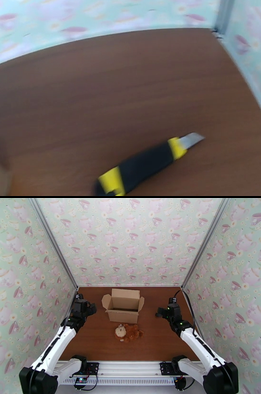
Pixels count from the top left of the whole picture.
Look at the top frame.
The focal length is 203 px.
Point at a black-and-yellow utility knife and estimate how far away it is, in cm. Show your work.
Position in the image: (147, 168)
Opposite edges: (138, 153), (153, 175)
Span in pixels = √((153 - 138)² + (175 - 153)²) = 27 px
Physical span ≈ 3.6 cm
Distance from the camera = focal length · physical span / span in pixels = 203 · 3.6 / 27 = 27.1 cm
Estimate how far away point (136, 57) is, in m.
0.391
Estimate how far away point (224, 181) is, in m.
0.263
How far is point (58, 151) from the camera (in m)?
0.298
